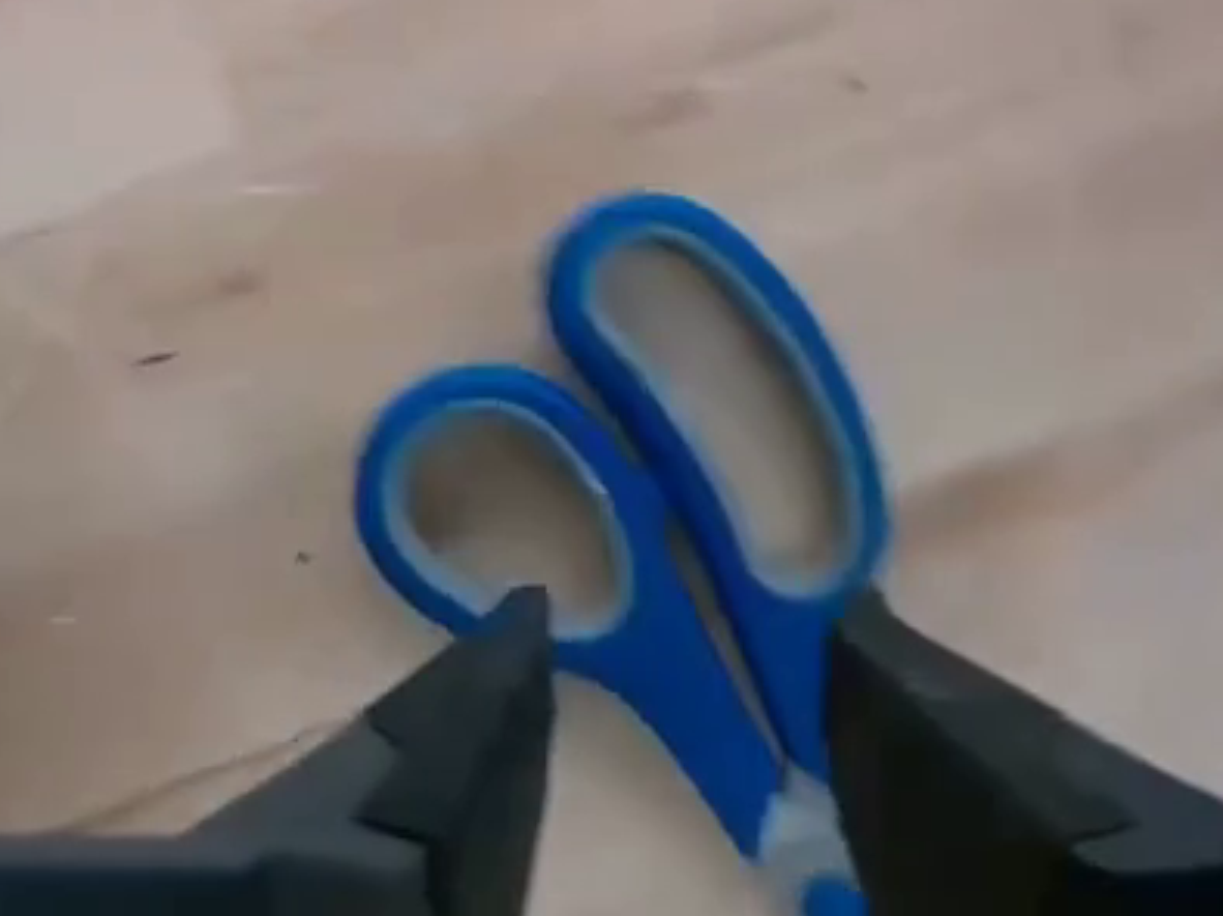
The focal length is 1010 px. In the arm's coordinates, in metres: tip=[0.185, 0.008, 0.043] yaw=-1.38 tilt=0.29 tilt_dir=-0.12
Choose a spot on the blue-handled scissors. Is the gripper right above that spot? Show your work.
Blue-handled scissors: pixel (675, 520)
Where the gripper would land: (639, 563)
Error right in the picture ≈ 0.006 m
Error up in the picture ≈ 0.006 m
Picture right, in the arm's axes = (cos(yaw), sin(yaw)) = (cos(-1.38), sin(-1.38)) = (0.190, -0.982)
Picture up, in the arm's axes = (-sin(yaw), cos(yaw)) = (0.982, 0.190)
Move = error right × picture right + error up × picture up = 0.006 × (0.190, -0.982) + 0.006 × (0.982, 0.190) = (0.007, -0.005) m
New position = tip + move = (0.185, 0.008) + (0.007, -0.005) = (0.192, 0.003) m
Distance to move = √(0.007² + (-0.005)²) = 0.009 m
Lined up (within 0.02 m)? 0.009 < 0.02, so yes
